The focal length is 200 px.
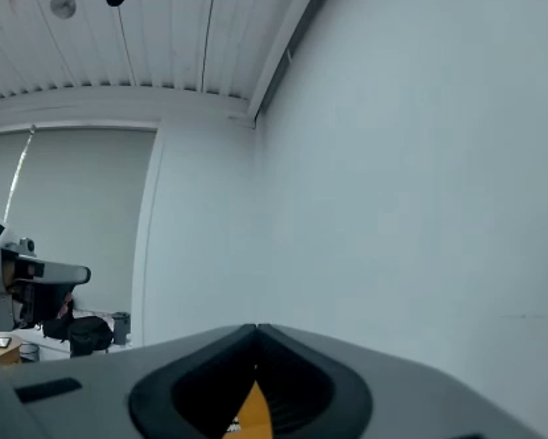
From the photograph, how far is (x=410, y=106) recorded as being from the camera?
1.616ft

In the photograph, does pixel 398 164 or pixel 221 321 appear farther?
pixel 221 321

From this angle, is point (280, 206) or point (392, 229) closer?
point (392, 229)

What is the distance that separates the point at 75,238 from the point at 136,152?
1.02m

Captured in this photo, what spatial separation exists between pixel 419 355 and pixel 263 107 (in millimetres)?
2180

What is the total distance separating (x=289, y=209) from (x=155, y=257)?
3.679 ft

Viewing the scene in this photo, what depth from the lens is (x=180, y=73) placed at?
5.031 feet

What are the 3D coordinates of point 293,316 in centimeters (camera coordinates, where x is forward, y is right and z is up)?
(97.7, 11.0, -50.6)

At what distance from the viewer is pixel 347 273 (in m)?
0.69

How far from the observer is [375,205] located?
60.8 cm

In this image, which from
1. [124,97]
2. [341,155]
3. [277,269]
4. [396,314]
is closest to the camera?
[396,314]

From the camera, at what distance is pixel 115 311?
1309 millimetres

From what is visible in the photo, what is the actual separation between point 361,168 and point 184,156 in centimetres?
156.3

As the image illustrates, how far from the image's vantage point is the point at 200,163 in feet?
5.67

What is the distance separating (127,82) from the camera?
1.51 m

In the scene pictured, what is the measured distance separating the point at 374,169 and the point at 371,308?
44.1 cm

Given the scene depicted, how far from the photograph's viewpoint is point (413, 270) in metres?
0.45

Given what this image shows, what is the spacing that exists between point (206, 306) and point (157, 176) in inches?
46.84

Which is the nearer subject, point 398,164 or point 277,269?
point 398,164

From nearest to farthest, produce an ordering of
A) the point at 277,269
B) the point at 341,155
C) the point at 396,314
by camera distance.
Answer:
the point at 396,314
the point at 341,155
the point at 277,269

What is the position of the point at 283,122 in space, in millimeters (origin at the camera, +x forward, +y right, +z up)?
(1438, 77, 733)

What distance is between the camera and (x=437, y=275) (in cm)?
39.0

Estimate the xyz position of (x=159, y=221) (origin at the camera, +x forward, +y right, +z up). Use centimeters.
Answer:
(148.7, -94.3, -0.9)
